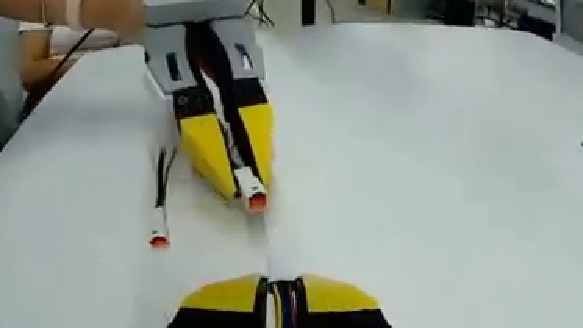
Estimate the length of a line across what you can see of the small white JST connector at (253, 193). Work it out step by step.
Real span ~ 2.7 cm
Opposite edges: (244, 165), (259, 211)
Span in the image = sqrt((259 - 244)**2 + (211 - 165)**2) = 48 px
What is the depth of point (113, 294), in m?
0.139
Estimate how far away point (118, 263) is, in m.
0.157
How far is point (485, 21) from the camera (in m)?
4.312
